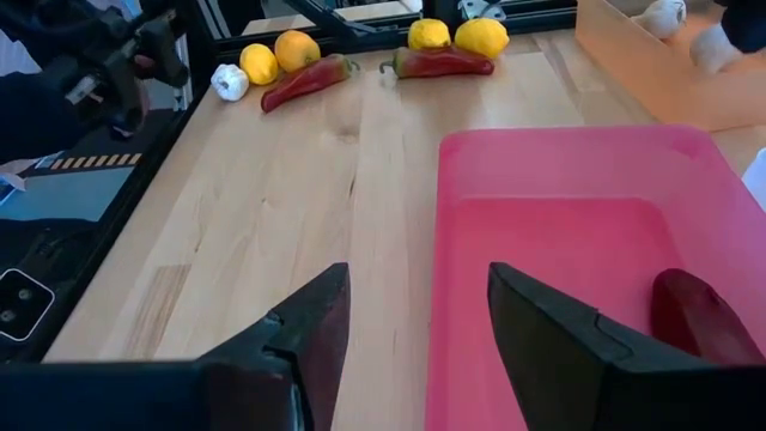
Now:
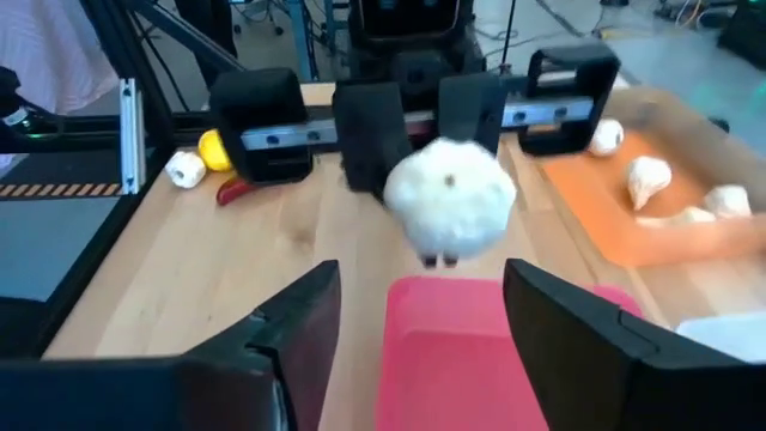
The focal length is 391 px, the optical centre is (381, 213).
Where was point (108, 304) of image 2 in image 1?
[169, 195]
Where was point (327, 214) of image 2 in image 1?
[370, 111]
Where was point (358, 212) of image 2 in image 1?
[401, 108]
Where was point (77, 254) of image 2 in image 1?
[137, 159]
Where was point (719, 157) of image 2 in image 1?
out of view
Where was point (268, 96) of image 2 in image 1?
moved
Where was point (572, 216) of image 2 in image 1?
[627, 94]
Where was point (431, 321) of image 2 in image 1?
[482, 185]
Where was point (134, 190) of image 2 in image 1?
[184, 107]
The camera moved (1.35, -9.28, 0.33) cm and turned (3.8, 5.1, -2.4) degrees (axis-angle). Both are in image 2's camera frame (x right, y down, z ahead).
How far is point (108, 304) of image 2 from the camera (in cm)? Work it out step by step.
Match in image 1: (169, 195)
Lens distortion: small
Corrected for the turn = (169, 195) rotated by (-3.8, -5.1, 2.4) degrees = (122, 211)
Shift in y = 211 - 304 = -93 px
Pixels from centre = 211 - 213 = -2 px
Depth = (focal length * move down - pixels from centre * move ahead) / shift = (391 * (-9.28) - (-2) * 0.33) / (-93) = (-3628.48 - (-0.66)) / (-93) = -3627.82 / (-93) = 39.0 cm
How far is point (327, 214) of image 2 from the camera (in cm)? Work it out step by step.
Match in image 1: (370, 111)
Lens distortion: small
Corrected for the turn = (370, 111) rotated by (-3.8, -5.1, 2.4) degrees = (339, 137)
Shift in y = 137 - 214 = -77 px
Pixels from centre = 137 - 213 = -76 px
Depth = (focal length * move down - pixels from centre * move ahead) / shift = (391 * (-9.28) - (-76) * 0.33) / (-77) = (-3628.48 - (-25.08)) / (-77) = -3603.4 / (-77) = 46.8 cm
